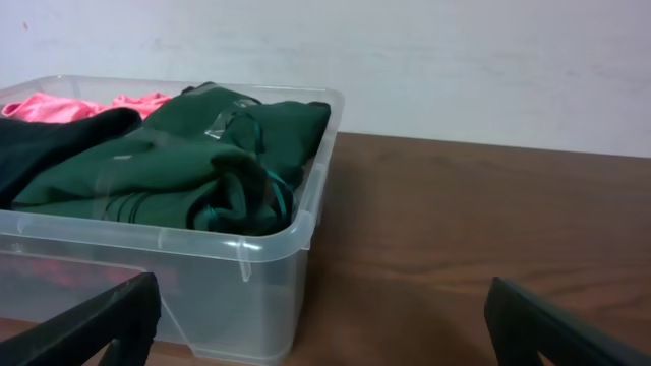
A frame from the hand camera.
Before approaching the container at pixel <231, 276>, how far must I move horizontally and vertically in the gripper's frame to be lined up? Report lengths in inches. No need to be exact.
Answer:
2 inches left, 2 inches down
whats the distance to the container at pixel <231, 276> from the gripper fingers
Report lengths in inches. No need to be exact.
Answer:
4 inches
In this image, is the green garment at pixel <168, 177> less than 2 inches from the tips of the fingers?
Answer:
no
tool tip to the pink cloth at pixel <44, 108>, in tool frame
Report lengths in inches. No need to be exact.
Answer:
11 inches left, 0 inches up, 10 inches forward
